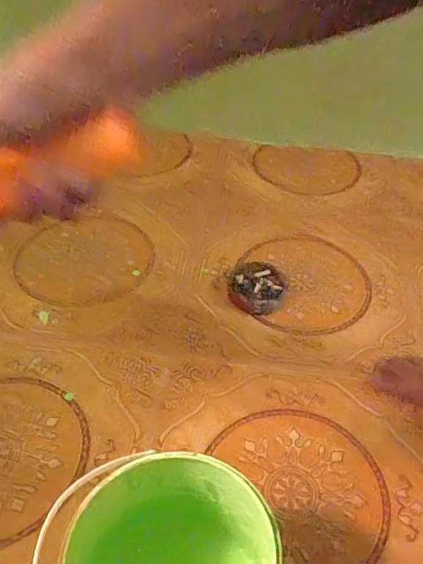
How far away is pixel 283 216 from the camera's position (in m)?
1.104

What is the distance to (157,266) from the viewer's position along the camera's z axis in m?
0.975

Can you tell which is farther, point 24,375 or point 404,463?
point 24,375

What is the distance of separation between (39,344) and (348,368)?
19.38 inches

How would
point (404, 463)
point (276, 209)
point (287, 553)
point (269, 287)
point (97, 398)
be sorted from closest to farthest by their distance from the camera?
point (287, 553), point (404, 463), point (97, 398), point (269, 287), point (276, 209)

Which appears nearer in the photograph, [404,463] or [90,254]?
[404,463]

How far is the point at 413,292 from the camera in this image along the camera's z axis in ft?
3.005

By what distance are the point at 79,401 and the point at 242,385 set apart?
0.791 feet

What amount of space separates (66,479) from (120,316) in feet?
0.947

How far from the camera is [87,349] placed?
31.56 inches

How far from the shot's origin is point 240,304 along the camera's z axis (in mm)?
854

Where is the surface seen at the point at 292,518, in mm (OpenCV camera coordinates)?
(102, 298, 602)

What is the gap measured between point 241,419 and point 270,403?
0.169 ft

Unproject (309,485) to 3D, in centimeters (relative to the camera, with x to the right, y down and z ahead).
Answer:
(12.9, 26.8, 63.4)

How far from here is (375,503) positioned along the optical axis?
2.026 ft

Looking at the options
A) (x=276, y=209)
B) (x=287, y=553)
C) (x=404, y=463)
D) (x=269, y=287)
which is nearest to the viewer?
(x=287, y=553)

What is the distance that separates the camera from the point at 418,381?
0.752 meters

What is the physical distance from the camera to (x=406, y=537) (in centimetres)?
58.7

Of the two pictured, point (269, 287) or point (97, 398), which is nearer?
point (97, 398)

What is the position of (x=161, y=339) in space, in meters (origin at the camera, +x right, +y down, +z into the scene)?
(-0.079, 0.095, 0.814)

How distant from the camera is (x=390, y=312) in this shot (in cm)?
87.3

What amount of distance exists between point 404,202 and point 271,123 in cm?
36.1

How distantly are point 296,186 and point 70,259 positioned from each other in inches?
20.94
